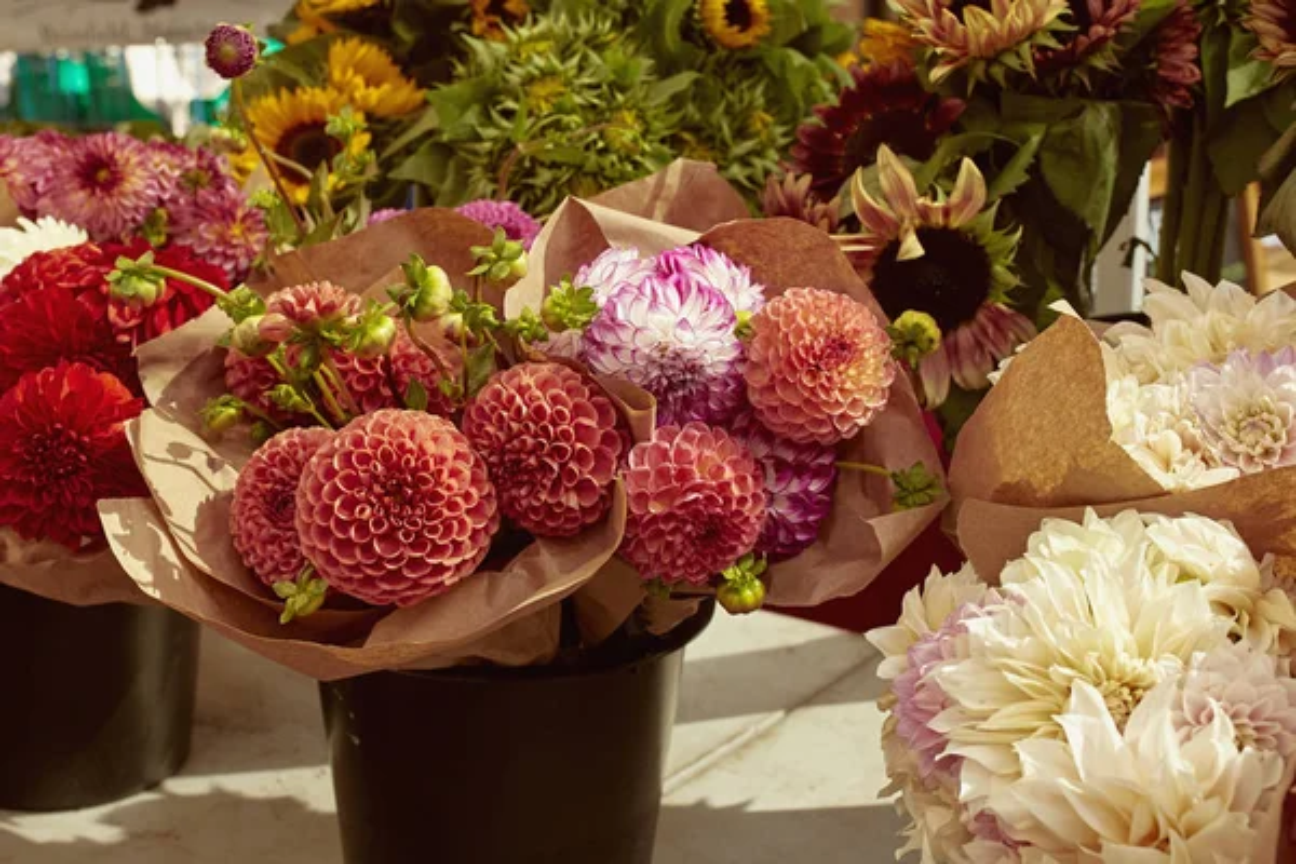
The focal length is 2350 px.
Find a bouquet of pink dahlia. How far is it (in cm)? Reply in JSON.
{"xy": [374, 461], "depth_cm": 112.0}
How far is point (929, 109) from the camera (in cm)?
148.9
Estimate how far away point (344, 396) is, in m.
1.217
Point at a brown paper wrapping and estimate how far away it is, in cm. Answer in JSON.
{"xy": [774, 268], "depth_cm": 125.4}
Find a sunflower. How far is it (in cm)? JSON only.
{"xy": [942, 271], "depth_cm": 138.1}
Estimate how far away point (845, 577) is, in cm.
118.1
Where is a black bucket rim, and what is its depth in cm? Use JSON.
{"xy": [579, 668], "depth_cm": 124.3}
